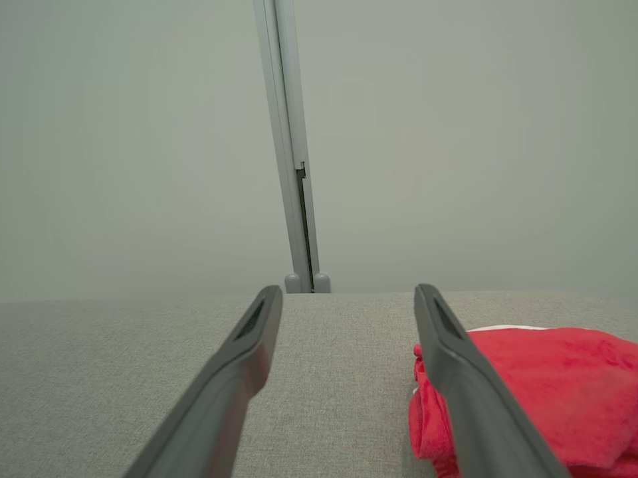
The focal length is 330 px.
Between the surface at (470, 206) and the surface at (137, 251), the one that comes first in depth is the surface at (470, 206).
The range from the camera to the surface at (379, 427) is twenty-four centimetres.
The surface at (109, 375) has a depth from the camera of thirty-three centimetres.
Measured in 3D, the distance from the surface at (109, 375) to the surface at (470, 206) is seventy centimetres.
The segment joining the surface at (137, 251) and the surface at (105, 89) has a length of thirty-eight centimetres.
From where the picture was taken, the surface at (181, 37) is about seventy-three centimetres away.
